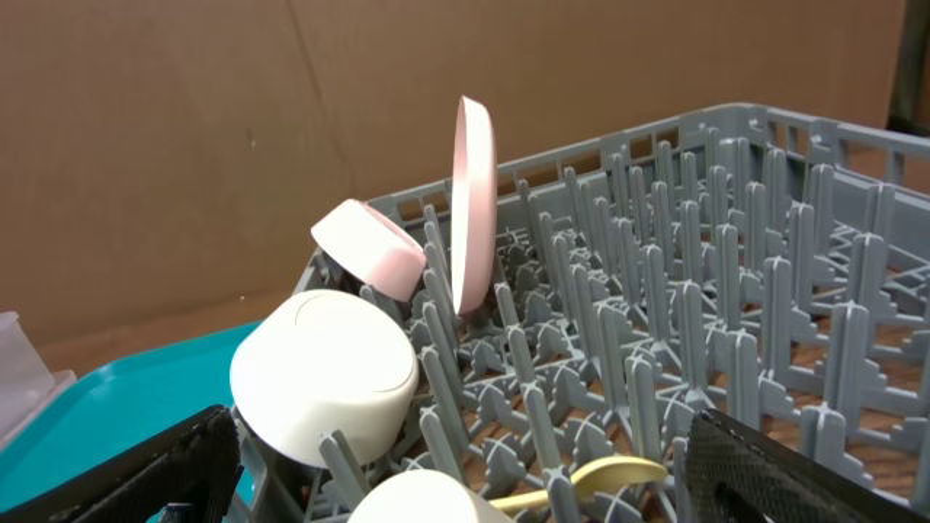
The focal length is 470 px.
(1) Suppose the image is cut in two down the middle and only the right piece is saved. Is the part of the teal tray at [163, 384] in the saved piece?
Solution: no
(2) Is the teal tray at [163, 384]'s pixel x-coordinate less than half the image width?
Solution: yes
